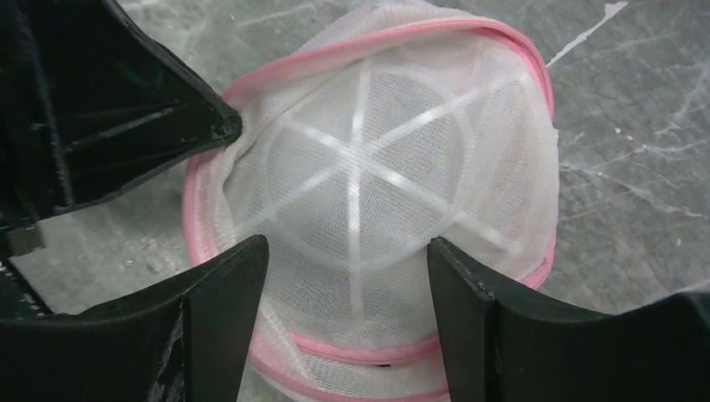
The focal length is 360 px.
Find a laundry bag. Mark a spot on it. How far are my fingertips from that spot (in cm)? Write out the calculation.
Where the fingertips would meet: at (347, 245), depth ~ 14.9 cm
Laundry bag: at (393, 152), depth ~ 14.2 cm
Forward = object depth - fingertip depth = 14.2 - 14.9 = -0.7 cm
Right of the fingertips ~ 1.8 cm
Down from the fingertips ~ -3.7 cm
Total distance = sqrt(forward**2 + right**2 + down**2) = sqrt((-0.7)**2 + 1.8**2 + (-3.7)**2) = 4.2 cm
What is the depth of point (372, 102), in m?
0.148
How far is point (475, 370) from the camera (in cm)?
8.8
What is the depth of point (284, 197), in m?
0.151
